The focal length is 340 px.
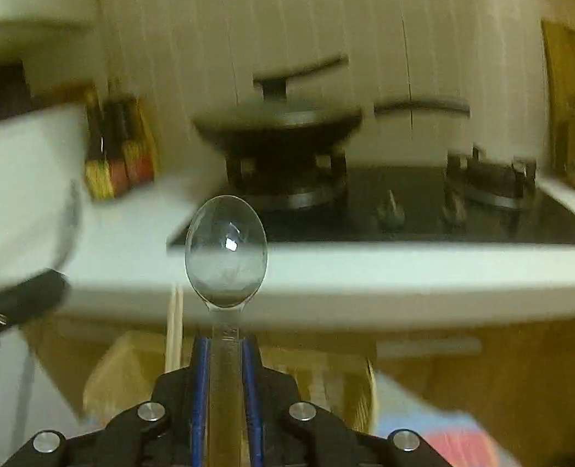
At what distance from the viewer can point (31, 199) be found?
0.54 meters

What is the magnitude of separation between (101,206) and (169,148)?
0.939 feet

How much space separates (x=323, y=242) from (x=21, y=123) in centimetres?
63.6

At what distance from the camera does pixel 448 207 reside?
45.6 centimetres

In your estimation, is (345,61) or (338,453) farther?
(345,61)

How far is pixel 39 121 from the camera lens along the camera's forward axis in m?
0.56

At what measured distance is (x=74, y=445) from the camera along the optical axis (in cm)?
5.4

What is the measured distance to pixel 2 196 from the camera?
46.4 cm

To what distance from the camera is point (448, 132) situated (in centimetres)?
81.9

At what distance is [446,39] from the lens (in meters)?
0.71

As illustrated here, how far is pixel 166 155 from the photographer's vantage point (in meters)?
0.92

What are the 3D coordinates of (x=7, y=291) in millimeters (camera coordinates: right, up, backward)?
(-122, -23, -109)

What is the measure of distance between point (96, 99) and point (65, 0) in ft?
1.12

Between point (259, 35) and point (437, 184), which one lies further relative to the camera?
point (259, 35)

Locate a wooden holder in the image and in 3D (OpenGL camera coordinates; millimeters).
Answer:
(129, 376), at (-116, -107, -217)

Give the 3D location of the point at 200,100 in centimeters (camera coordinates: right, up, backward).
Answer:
(-22.4, 36.7, -84.8)

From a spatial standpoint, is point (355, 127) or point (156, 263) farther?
point (355, 127)

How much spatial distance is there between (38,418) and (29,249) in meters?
0.36
